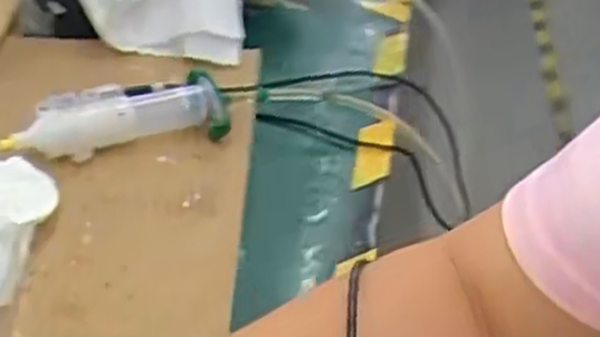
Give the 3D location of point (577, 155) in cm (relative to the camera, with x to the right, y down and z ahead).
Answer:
(10.8, -0.5, 34.9)

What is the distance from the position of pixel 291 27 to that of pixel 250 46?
0.443 feet

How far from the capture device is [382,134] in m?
0.611

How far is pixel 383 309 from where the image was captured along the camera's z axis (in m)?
0.362

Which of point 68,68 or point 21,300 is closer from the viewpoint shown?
point 21,300

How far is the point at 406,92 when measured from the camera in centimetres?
64.6

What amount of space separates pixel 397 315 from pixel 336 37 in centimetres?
51.1

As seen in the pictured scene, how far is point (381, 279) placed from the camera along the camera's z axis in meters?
0.372

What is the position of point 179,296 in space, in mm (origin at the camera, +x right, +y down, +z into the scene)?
(-61, 64, 443)

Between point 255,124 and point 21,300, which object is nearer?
point 21,300

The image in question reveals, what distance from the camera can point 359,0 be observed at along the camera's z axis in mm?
858

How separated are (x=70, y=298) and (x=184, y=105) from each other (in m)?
0.165

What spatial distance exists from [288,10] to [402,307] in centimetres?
47.0

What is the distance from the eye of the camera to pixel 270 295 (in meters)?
0.462

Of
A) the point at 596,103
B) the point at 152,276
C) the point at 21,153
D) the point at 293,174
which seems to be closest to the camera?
the point at 152,276

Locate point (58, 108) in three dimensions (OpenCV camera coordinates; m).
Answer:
(-0.145, -0.036, 0.522)

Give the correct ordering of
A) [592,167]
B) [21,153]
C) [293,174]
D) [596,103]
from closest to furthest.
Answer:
[592,167], [21,153], [293,174], [596,103]

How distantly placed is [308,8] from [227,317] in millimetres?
429

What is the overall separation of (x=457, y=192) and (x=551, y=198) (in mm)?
358

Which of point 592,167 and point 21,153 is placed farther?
point 21,153

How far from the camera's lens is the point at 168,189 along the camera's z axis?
0.512 metres

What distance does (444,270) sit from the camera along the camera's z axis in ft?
1.244

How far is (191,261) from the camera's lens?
46.7 cm
